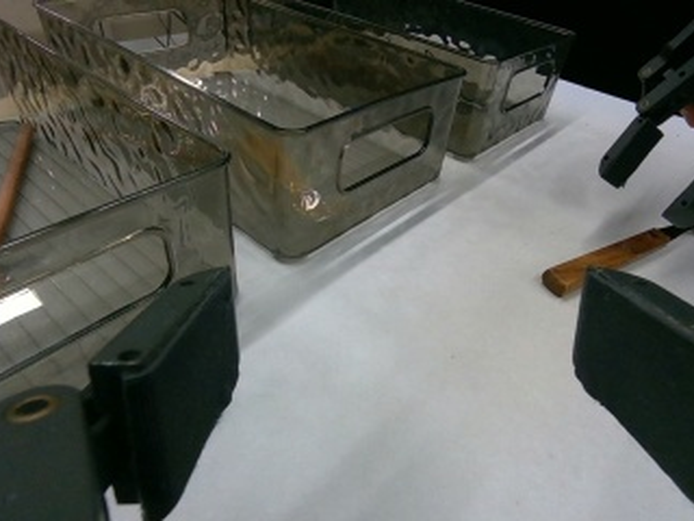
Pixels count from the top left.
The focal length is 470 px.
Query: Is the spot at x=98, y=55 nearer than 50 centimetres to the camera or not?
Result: Yes.
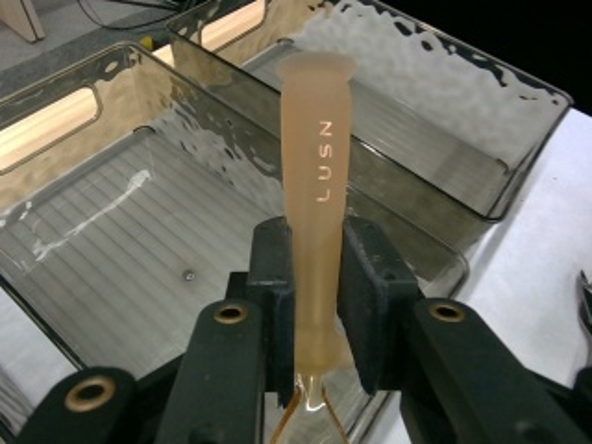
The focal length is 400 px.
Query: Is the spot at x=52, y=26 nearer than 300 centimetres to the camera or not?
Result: Yes.
